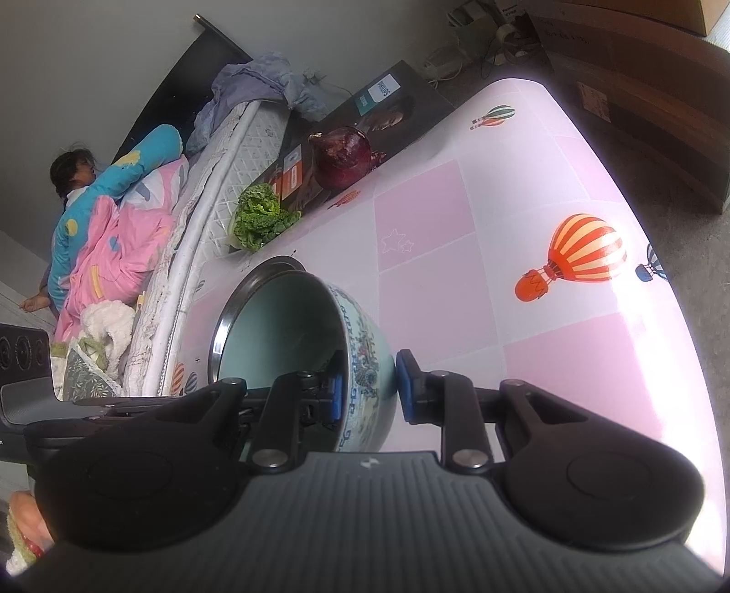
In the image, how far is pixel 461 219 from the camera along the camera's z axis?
0.282 m

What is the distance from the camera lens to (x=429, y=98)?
50.4 cm

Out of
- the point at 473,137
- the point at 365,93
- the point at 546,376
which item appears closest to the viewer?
the point at 546,376

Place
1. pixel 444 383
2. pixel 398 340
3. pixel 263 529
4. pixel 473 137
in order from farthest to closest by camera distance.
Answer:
pixel 473 137 > pixel 398 340 > pixel 444 383 > pixel 263 529

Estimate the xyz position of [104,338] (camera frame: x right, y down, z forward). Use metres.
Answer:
(-0.655, 0.149, 0.640)

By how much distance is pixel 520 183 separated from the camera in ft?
0.859

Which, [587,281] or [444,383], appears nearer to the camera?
[444,383]

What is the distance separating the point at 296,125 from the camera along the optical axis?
1.489 meters

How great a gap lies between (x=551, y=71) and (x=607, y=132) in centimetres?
29.0

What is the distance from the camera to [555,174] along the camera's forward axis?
25.2cm

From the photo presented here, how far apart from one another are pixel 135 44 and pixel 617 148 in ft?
7.096

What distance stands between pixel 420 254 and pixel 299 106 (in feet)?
4.811

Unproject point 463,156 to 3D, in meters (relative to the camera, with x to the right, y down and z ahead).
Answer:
(0.092, -0.122, 0.317)

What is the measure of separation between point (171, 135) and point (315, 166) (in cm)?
96.1

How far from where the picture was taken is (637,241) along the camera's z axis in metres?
0.199

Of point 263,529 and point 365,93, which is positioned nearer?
point 263,529

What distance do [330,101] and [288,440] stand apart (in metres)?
1.838

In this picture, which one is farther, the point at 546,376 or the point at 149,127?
the point at 149,127

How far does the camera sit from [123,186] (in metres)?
0.906

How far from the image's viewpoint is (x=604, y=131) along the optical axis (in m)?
0.715

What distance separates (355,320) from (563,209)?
0.200 metres

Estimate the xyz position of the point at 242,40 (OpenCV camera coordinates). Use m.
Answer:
(-0.628, -1.170, 1.291)

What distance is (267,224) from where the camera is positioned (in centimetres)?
55.4
